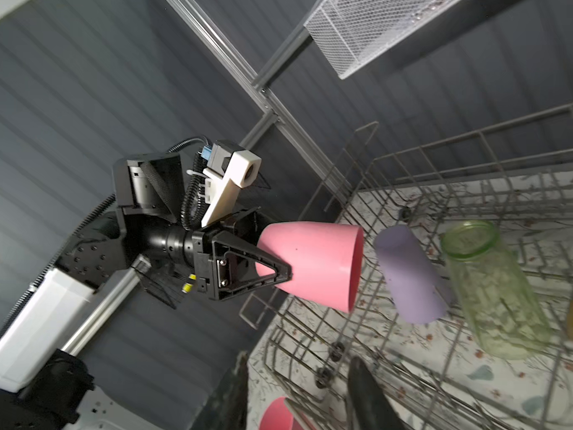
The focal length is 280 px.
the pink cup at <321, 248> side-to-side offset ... right: 1.8 centimetres
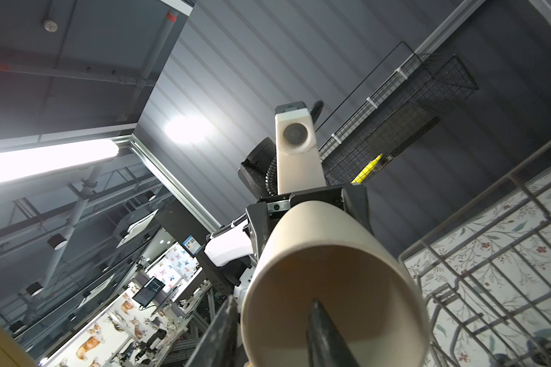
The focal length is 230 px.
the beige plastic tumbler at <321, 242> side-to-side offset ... right: 1.7 centimetres
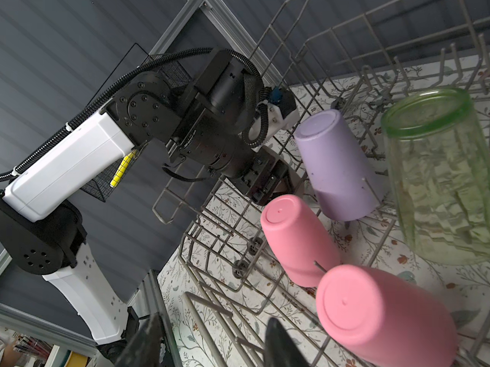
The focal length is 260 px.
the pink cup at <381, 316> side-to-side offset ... right: 12.0 centimetres
